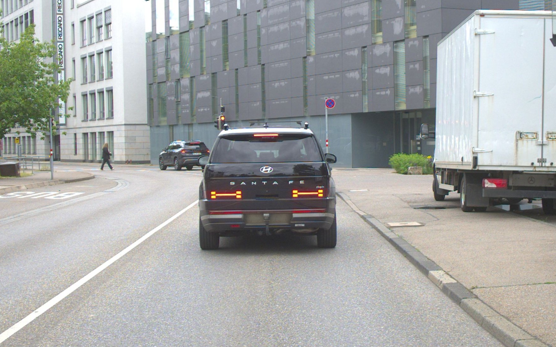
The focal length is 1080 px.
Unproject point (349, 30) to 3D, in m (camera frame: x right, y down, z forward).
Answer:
(3.62, -7.26, 55.06)

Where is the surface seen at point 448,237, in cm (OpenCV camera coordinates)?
(246, 92, 1566)

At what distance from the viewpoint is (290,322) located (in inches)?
363

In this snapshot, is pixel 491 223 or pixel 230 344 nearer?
pixel 230 344

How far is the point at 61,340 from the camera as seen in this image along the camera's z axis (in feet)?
27.6

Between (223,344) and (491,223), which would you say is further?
(491,223)

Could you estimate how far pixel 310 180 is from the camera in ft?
45.5

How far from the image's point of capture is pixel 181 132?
79667 millimetres

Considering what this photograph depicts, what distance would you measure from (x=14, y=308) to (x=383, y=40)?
4367 centimetres

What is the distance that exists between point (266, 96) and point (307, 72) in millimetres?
5666

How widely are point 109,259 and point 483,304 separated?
6.12m

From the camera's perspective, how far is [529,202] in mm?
19897

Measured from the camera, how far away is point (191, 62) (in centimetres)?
7674

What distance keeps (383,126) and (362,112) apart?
4.39 feet

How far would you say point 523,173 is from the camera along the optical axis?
1815cm

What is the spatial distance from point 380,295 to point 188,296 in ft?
6.22

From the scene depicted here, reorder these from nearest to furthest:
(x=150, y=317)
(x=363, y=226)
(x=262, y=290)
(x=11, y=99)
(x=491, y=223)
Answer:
(x=150, y=317), (x=262, y=290), (x=491, y=223), (x=363, y=226), (x=11, y=99)

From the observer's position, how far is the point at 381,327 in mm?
8853

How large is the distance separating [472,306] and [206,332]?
2447 mm

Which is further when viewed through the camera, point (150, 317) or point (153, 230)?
point (153, 230)

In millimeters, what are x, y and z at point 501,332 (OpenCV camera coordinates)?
(1738, 1226, 8440)

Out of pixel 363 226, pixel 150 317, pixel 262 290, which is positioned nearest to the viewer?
pixel 150 317

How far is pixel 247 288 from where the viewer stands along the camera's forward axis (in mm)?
11231
